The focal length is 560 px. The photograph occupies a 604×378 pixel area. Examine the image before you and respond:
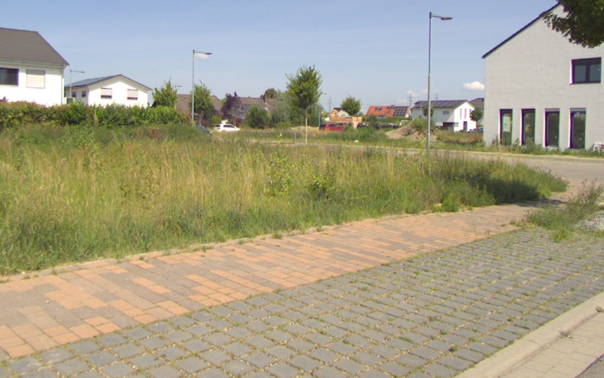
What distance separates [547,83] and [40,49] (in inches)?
1477

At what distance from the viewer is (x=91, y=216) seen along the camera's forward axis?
660 centimetres

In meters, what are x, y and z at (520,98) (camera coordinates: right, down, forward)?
(13.59, -5.60, 37.54)

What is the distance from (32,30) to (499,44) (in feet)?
125

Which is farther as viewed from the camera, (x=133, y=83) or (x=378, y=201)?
(x=133, y=83)

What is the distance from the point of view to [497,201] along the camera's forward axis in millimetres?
12112

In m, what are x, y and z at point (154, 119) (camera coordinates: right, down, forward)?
(-9.74, -4.38, 35.70)

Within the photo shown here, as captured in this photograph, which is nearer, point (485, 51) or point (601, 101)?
point (601, 101)

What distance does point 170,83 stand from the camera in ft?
180

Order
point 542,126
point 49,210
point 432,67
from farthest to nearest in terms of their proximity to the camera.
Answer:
point 542,126 → point 432,67 → point 49,210

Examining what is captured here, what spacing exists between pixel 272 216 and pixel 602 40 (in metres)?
6.96

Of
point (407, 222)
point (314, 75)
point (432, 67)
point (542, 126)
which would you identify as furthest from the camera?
point (314, 75)

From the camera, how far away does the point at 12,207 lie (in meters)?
5.94

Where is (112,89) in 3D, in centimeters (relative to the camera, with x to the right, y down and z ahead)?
(-2551, -1272, 7188)

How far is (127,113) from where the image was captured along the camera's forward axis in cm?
3383

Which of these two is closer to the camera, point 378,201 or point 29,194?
point 29,194

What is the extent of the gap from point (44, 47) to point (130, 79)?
29.9m

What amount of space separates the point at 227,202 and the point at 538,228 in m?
4.77

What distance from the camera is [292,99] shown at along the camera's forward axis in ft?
136

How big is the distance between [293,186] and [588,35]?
19.5ft

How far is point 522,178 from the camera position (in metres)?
14.1

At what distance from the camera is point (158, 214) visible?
23.9 feet

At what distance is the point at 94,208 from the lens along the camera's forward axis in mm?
7644
